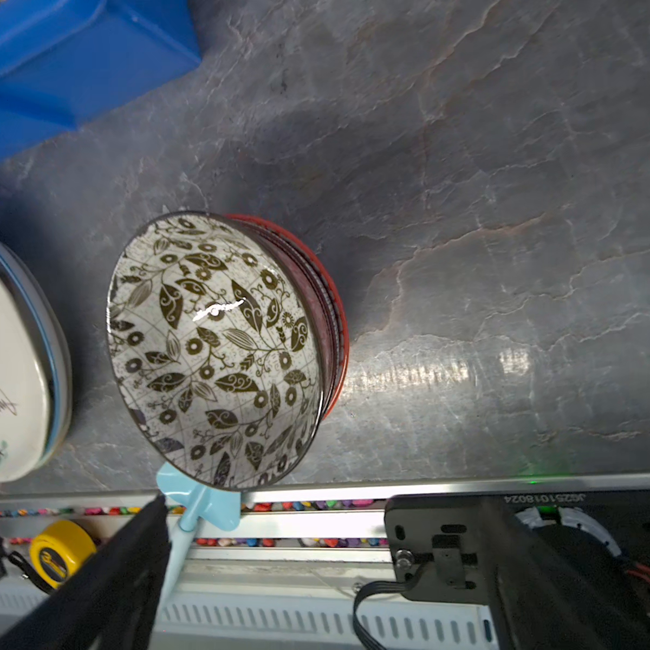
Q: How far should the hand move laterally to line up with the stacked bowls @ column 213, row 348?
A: 0.060m left
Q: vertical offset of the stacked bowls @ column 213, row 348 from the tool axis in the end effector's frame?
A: 0.023m down
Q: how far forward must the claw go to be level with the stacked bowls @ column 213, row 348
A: ~0.117m
